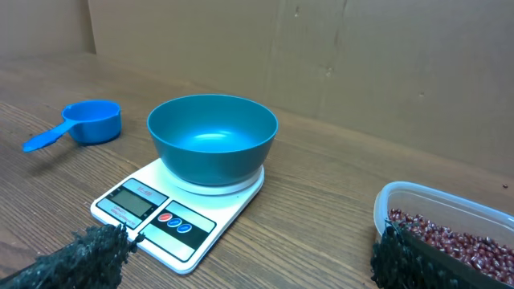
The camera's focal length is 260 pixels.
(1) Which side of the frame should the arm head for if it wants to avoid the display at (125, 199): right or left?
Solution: right
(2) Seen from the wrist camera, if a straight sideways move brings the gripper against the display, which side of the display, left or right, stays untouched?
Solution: left
